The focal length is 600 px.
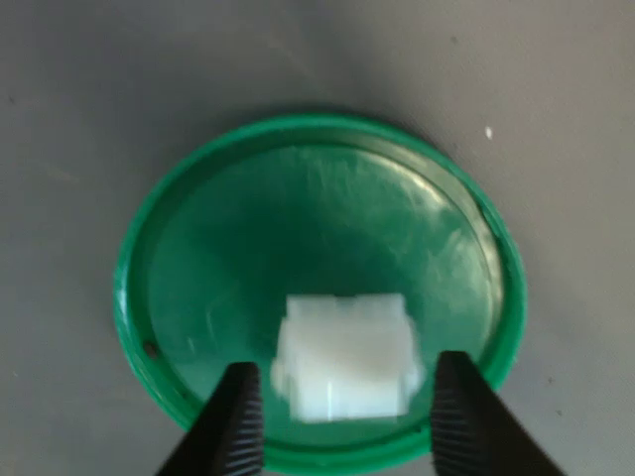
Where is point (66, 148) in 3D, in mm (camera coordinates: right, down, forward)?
(-49, -18, 118)

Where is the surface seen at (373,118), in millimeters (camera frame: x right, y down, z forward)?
(11, -23, 117)

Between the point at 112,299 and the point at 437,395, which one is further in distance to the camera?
the point at 112,299

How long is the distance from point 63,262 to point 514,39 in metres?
0.10

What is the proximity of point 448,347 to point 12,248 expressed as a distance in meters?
0.10

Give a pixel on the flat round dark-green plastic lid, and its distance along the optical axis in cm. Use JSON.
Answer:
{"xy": [199, 249], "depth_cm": 12.6}

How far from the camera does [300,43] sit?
0.365 ft

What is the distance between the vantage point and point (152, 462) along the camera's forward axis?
0.491 ft

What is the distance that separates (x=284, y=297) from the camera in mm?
130

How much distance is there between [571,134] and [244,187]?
6.6 centimetres

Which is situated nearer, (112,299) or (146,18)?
(146,18)

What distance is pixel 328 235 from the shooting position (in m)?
0.12

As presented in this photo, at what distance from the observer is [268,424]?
0.14 m

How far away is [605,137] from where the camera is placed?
0.12m

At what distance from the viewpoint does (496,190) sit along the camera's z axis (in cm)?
12.4

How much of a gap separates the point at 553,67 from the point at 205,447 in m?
0.09

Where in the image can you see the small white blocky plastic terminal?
[344, 355]

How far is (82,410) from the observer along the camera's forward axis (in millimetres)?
143
